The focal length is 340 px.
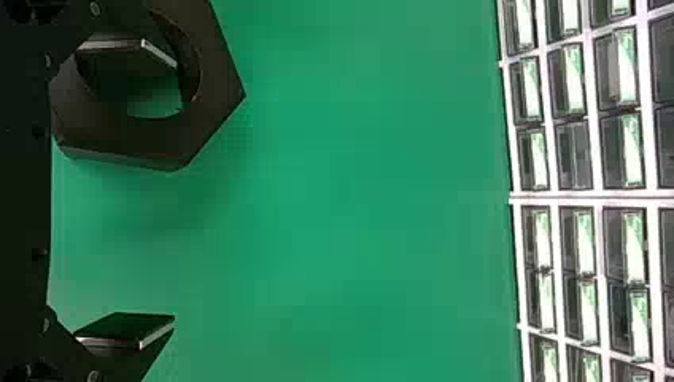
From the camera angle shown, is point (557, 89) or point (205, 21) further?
point (557, 89)

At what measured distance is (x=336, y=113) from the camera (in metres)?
0.28

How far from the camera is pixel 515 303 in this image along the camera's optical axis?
0.43 metres

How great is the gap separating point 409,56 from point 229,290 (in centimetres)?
26.3

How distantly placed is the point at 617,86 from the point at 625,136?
0.05m

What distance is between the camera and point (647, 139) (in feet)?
1.03

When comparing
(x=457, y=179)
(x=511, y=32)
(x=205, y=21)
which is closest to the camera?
(x=205, y=21)

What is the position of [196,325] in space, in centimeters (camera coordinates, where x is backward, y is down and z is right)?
(-21.3, 8.2, -8.9)

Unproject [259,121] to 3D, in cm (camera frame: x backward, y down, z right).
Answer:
(-24.0, -5.1, -5.5)

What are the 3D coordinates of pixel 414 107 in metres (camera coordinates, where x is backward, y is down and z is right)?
(-0.332, -0.084, 0.073)

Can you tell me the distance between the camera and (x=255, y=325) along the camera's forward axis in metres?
0.23

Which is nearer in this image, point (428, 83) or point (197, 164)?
point (197, 164)

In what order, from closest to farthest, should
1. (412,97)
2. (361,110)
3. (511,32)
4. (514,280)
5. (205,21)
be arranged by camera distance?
(205,21)
(361,110)
(412,97)
(511,32)
(514,280)

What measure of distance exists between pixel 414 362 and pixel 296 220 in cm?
18.9

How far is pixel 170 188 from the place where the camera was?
0.674 feet

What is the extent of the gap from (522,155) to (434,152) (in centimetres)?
13.5

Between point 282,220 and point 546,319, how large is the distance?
351 millimetres

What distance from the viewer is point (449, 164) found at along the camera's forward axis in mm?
361

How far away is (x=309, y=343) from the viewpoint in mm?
259

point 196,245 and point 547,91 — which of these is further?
point 547,91

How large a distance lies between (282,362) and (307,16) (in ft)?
0.85

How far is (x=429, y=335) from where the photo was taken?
0.34 meters

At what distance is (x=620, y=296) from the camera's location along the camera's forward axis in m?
0.34
